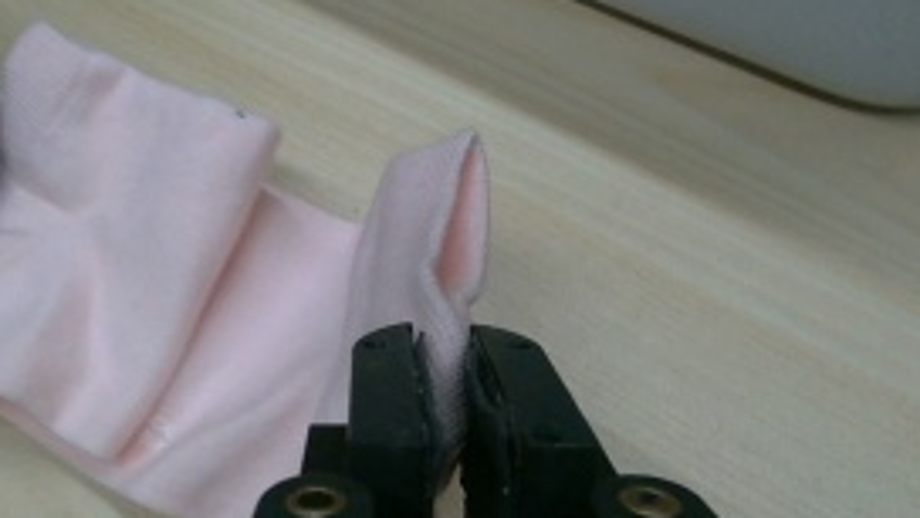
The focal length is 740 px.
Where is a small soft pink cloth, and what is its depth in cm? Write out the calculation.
Location: (147, 306)
Edge pixels: (105, 483), (201, 99)
Size in the image = sqrt((201 - 105)^2 + (483 - 99)^2) = 396 px
True size: about 8.7 cm
Depth = focal length * true size / size in the image = 740 * 8.7 / 396 = 16.3 cm
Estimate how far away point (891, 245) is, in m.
0.17
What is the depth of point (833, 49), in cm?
17.1
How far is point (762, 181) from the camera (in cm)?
17.6
